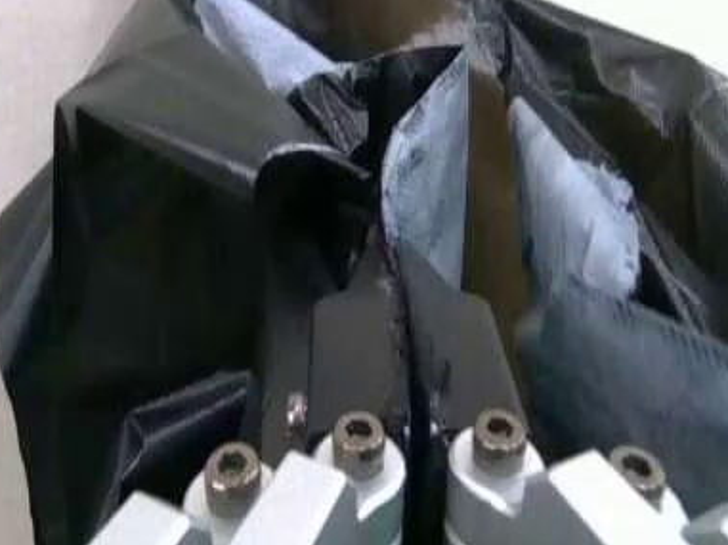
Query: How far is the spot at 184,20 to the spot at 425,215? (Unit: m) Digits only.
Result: 0.088
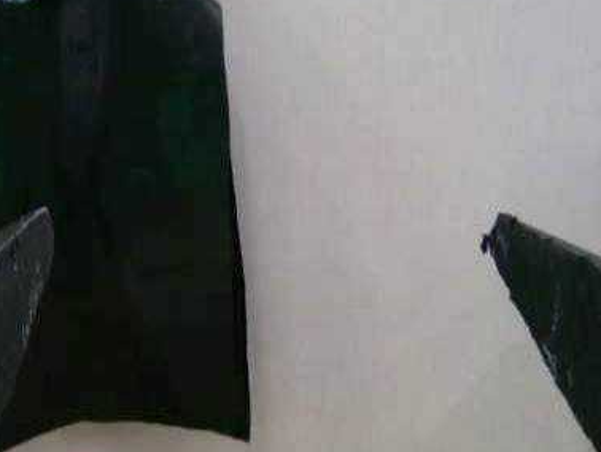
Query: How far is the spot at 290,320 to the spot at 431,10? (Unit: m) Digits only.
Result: 0.240
